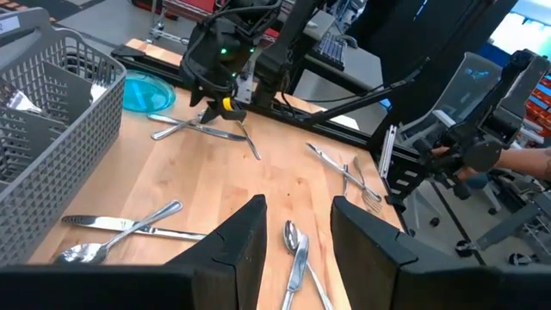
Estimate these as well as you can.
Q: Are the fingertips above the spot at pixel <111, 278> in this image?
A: Yes.
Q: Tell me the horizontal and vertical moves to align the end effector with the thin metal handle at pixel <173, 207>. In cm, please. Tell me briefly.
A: Move 17.7 cm left and 17.0 cm down.
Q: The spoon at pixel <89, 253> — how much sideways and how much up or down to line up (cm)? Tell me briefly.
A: Jog 23.6 cm left and 16.5 cm down.
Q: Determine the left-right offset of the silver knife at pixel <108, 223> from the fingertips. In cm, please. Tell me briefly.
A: My estimate is 24.4 cm left.
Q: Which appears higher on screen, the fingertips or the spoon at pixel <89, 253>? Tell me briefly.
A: In the image, the fingertips appear higher than the spoon at pixel <89, 253>.
